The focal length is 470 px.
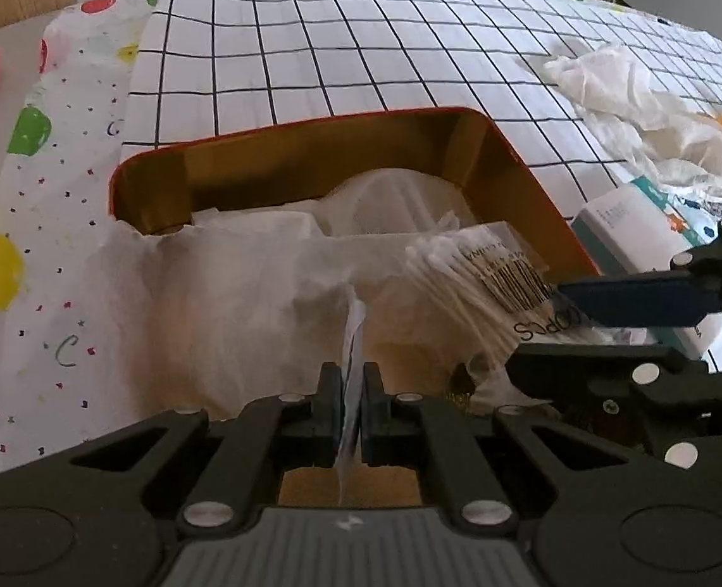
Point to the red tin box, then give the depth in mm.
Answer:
(537, 201), 201 mm

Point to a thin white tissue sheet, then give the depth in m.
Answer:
[252, 308], 0.157 m

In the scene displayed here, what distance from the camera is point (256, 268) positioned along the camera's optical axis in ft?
0.529

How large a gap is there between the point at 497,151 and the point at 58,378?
23.7 cm

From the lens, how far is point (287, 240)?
0.552 feet

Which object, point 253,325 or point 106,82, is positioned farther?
point 106,82

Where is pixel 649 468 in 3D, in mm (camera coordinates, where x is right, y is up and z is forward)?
(48, -30, 65)

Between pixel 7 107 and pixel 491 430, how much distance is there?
386mm

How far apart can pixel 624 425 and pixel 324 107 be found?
26.7 cm

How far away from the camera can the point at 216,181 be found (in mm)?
207

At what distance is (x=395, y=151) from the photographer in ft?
0.750

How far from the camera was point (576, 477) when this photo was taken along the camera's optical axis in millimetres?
66

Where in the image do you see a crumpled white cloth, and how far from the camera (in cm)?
[651, 118], 32.1 cm

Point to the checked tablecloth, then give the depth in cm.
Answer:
(354, 42), 34.3 cm

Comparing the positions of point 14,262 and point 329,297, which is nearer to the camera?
point 329,297

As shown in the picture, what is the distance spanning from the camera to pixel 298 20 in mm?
352

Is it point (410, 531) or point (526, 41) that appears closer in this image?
point (410, 531)

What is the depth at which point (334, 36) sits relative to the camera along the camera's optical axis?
0.346 m

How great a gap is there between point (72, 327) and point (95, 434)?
0.056m

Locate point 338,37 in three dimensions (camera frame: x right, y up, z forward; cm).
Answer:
(-1.7, 20.7, 34.5)

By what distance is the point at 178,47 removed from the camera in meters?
0.303
